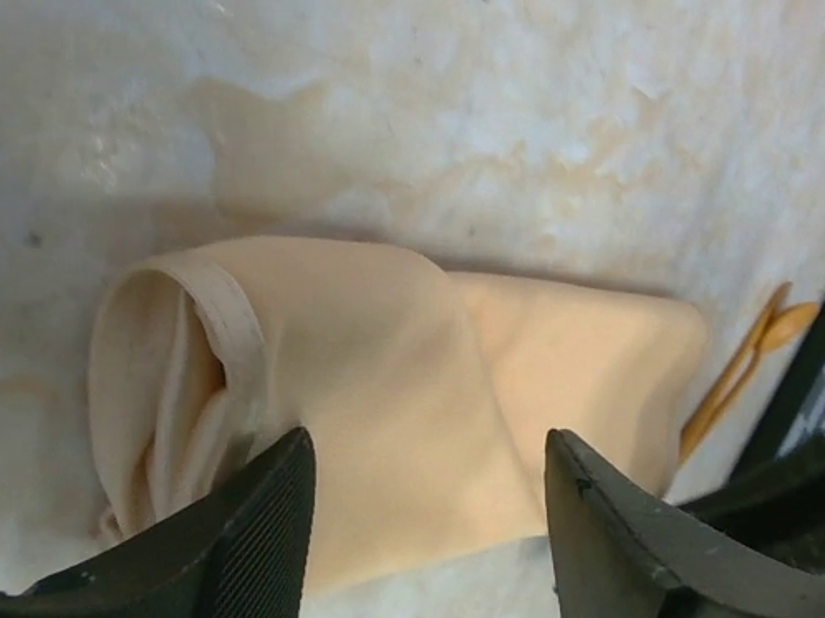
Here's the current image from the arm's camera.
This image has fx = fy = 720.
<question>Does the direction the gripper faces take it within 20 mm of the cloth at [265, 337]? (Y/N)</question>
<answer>N.</answer>
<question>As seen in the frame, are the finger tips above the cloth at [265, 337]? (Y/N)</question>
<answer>N.</answer>
